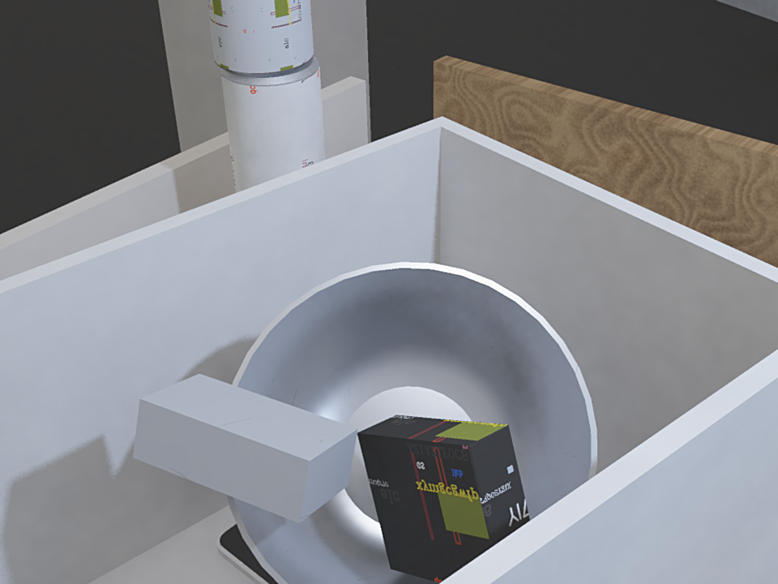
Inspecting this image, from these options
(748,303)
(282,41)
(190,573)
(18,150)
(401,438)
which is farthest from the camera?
(18,150)

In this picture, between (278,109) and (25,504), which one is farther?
(278,109)

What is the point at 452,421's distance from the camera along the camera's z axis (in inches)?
19.31

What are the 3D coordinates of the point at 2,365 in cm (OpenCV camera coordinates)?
(-19.9, 3.8, 52.2)

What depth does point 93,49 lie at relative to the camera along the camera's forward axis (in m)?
3.562

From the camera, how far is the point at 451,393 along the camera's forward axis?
567mm

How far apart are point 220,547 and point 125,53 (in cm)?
316.3

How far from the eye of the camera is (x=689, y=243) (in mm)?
530

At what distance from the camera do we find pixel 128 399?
0.585 meters

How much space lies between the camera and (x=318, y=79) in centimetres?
76.0

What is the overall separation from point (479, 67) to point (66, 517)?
0.595m

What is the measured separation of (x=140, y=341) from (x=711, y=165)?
1.697 feet

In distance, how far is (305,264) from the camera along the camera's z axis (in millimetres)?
630

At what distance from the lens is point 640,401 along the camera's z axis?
60.5 cm

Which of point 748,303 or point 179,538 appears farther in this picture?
point 179,538

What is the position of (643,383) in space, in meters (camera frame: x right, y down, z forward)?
(0.150, 0.054, 0.597)

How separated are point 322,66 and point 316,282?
3.297 ft
